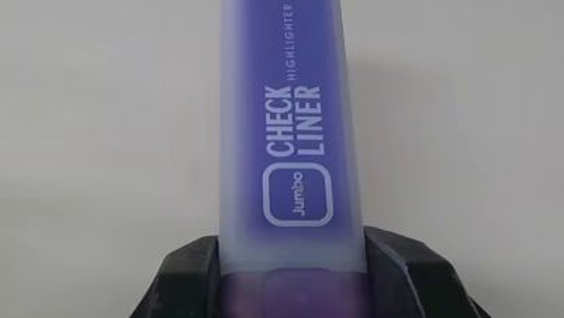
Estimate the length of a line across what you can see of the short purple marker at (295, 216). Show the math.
True size ≈ 2.3 cm
Edges: (221, 217), (359, 216)
Size in pixels = √((359 − 221)² + (217 − 216)²) = 138 px
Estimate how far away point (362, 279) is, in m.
0.087
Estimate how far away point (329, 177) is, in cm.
9.3
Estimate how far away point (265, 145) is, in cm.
9.6
